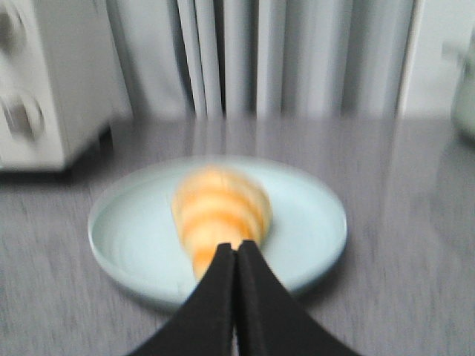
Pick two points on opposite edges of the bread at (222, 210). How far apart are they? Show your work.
Actual span ≈ 7.5 cm
Endpoints: (179, 236), (260, 188)
Span in the image = √((260 − 179)² + (236 − 188)²) = 94 px
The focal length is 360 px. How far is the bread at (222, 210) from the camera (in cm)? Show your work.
Depth = focal length × actual span ÷ span in the image = 360 × 7.5 ÷ 94 = 28.7 cm
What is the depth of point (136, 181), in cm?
34.3
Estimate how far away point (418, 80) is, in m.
0.67
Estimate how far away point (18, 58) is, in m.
0.33
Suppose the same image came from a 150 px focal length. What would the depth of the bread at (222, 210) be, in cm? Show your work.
Depth = focal length × actual span ÷ span in the image = 150 × 7.5 ÷ 94 = 12.0 cm
